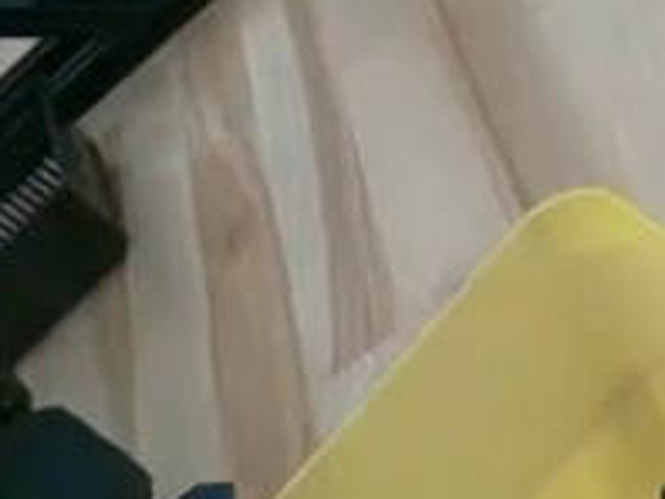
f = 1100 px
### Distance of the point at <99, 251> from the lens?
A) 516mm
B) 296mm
A

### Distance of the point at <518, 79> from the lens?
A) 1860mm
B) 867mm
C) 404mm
C

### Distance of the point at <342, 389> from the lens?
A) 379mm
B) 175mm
A

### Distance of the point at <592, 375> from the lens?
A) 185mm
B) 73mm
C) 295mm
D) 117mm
C

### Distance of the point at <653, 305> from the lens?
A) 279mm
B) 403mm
A

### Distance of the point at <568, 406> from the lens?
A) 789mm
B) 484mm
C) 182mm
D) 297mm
D

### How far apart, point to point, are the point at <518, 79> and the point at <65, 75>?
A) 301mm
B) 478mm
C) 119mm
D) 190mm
A

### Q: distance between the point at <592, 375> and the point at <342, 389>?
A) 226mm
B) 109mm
B

